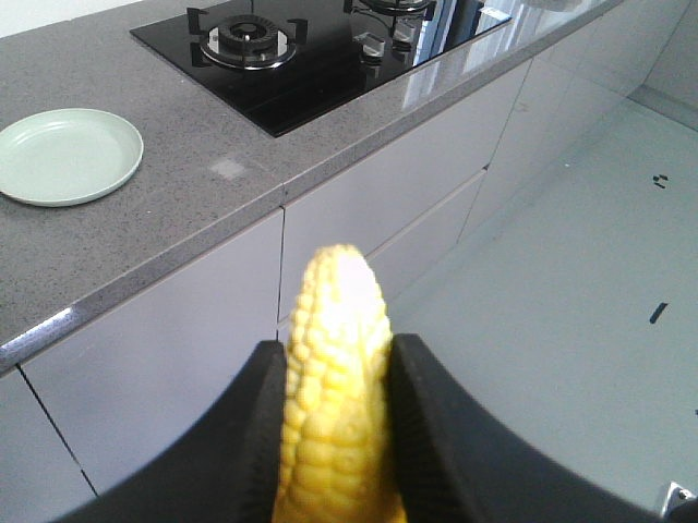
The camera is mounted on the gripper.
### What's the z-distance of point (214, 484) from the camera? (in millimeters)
66 millimeters

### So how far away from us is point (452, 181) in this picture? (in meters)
1.300 meters

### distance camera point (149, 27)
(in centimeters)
100.7 centimeters

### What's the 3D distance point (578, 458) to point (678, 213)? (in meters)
1.168 meters

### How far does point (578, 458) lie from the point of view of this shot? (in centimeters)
138.3 centimeters

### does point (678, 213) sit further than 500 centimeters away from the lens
No

